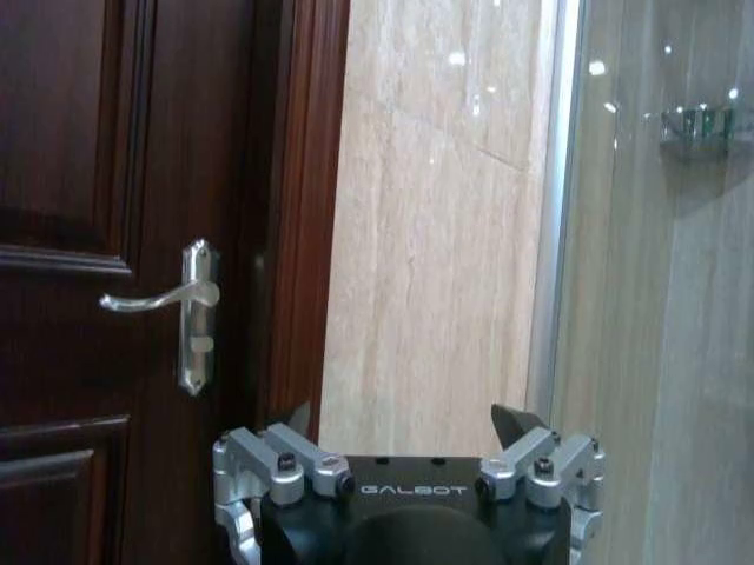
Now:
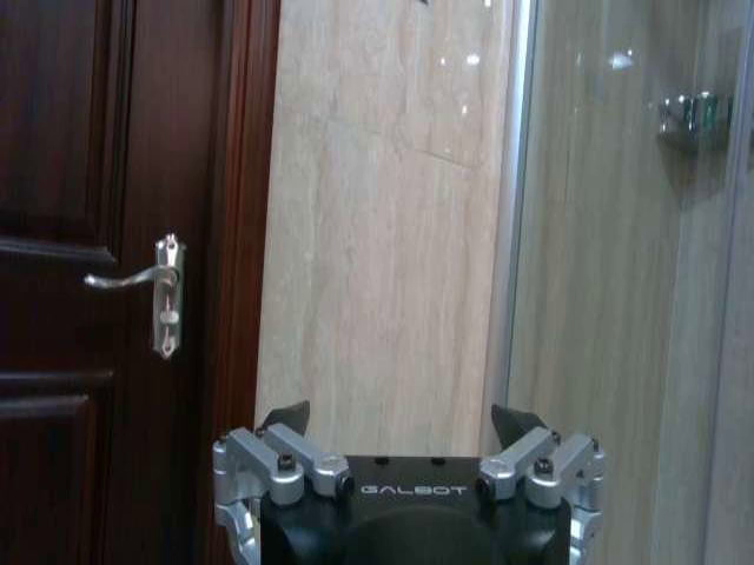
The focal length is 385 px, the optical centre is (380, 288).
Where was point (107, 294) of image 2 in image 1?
[125, 319]
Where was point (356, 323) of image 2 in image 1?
[415, 343]
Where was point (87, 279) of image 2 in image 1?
[104, 301]
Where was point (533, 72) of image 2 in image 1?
[579, 71]
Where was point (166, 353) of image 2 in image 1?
[195, 389]
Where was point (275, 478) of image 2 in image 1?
on the gripper
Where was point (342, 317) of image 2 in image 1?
[402, 337]
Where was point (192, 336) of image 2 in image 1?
[227, 365]
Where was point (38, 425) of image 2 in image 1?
[26, 499]
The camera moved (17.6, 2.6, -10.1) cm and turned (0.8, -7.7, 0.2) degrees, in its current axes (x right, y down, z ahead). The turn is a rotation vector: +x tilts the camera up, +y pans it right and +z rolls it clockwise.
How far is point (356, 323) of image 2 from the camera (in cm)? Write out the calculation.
Same point in image 1: (415, 343)
Lens distortion: small, but non-square pixels can throw off triangulation
Estimated depth ≈ 67.7 cm
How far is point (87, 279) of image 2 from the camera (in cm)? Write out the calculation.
Same point in image 1: (104, 301)
Lens distortion: small
Without the rotation = (104, 301) rotated by (-0.8, 7.7, -0.2) degrees = (176, 306)
Parallax in x = 176 - 87 = 89 px
Pixels from centre = 176 - 380 = -204 px
Depth = (focal length * move right - pixels from centre * move ahead) / parallax = (385 * 17.6 - (-204) * (-10.1)) / 89 = (6776 - 2060.4) / 89 = 4715.6 / 89 = 53.0 cm
